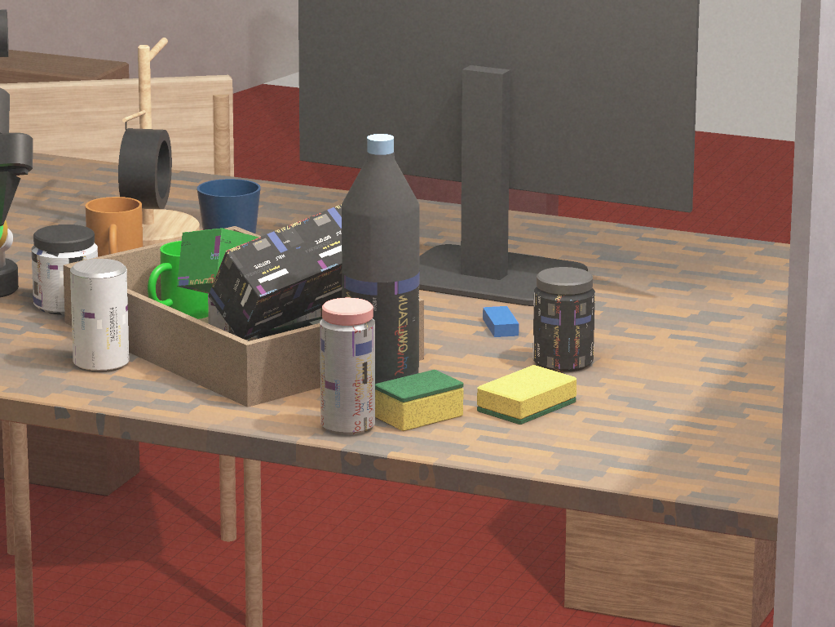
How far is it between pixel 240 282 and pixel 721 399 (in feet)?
1.87

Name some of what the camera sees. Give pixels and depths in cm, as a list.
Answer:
- monitor (505, 110): 386.4 cm

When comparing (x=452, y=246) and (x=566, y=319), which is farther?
(x=452, y=246)

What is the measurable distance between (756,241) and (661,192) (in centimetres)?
33.8

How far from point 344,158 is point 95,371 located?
546 millimetres

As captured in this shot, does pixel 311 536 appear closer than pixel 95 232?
No

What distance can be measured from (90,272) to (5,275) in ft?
1.04

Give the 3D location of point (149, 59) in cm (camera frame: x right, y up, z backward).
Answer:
(-35.4, 33.6, -406.6)

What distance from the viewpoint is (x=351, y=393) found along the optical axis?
11.176 feet

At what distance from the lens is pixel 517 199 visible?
22.862 feet

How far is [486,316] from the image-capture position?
3785 mm

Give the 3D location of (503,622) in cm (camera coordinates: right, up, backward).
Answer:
(14.5, -52.0, -517.9)

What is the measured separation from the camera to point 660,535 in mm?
5120

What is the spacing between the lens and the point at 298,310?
3599 mm

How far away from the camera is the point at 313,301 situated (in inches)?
141.94

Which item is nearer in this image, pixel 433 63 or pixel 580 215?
pixel 433 63

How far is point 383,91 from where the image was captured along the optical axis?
394.7 centimetres

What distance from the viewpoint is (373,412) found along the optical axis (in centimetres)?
343.6
